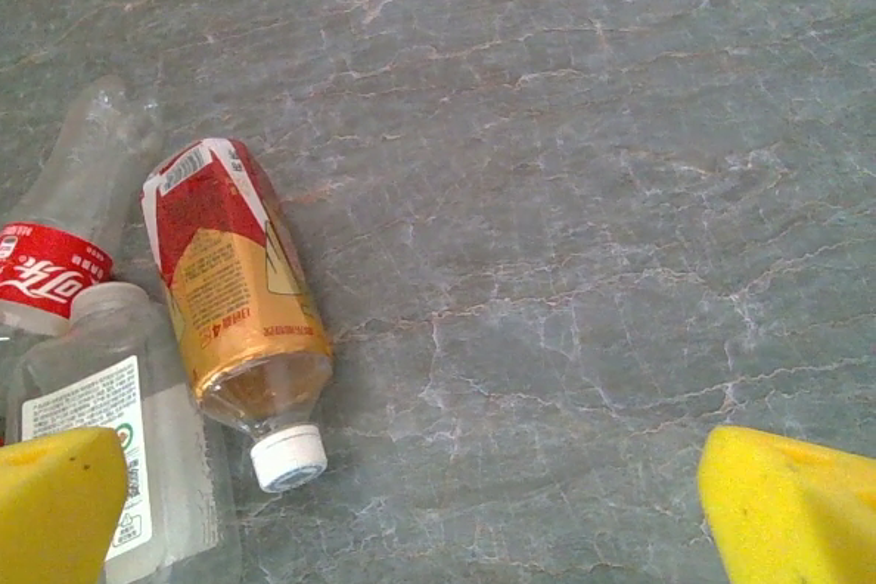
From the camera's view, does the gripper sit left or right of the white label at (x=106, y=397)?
right
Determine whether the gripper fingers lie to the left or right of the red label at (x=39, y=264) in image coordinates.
right
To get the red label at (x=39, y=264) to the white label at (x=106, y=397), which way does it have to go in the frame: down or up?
down
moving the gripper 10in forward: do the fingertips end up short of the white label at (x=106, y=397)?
no
